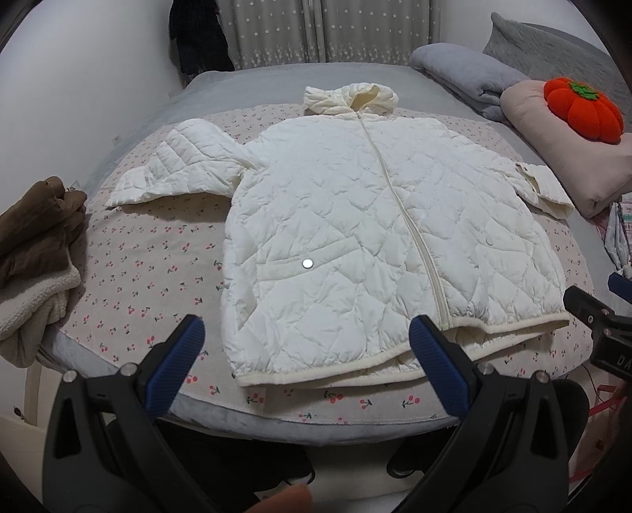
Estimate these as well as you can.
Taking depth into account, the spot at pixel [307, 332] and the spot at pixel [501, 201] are 36.8 cm apart.
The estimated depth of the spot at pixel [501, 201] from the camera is 29.8 cm.
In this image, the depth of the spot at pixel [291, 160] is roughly 38.0 cm.
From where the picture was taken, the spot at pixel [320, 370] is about 17.8 cm away.
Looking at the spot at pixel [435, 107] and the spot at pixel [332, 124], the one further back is the spot at pixel [435, 107].
